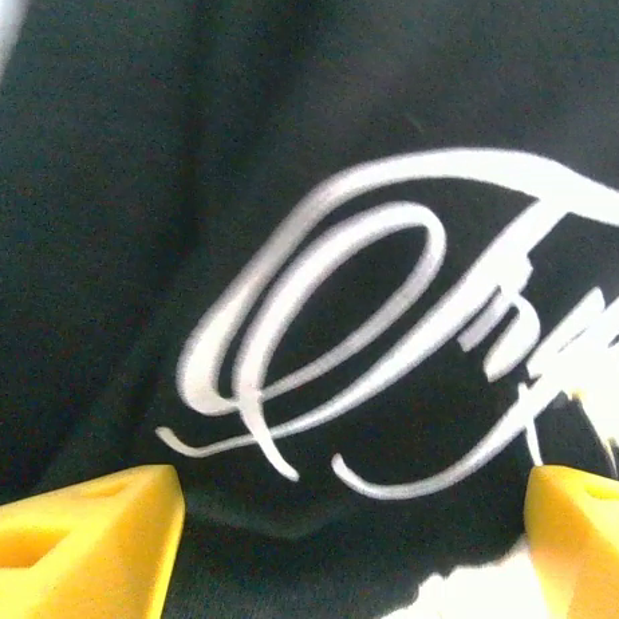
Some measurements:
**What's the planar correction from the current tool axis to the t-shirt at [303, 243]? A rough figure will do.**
0.01 m left; 0.04 m up.

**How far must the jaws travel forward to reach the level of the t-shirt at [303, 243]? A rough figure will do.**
0.01 m.

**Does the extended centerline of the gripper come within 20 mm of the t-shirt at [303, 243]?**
No.

